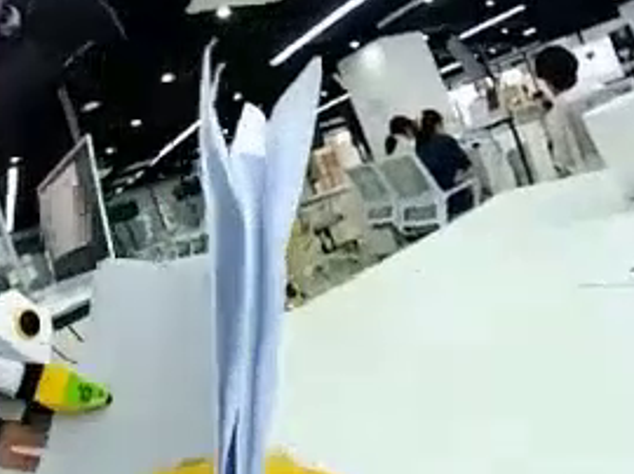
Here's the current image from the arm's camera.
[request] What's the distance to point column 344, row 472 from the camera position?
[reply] About 29.8 cm.
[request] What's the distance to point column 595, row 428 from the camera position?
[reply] About 23.9 cm.
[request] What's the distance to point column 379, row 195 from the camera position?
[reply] About 390.5 cm.
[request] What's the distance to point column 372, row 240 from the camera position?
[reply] About 462.8 cm.
